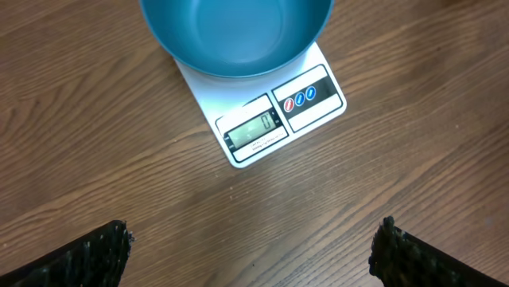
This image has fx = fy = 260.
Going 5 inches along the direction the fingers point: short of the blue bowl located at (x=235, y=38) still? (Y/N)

Y

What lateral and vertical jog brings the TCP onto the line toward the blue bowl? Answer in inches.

0.8 inches left, 2.0 inches up

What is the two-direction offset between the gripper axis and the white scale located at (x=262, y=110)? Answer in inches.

0.3 inches right, 0.9 inches down

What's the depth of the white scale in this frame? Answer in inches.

11.6 inches

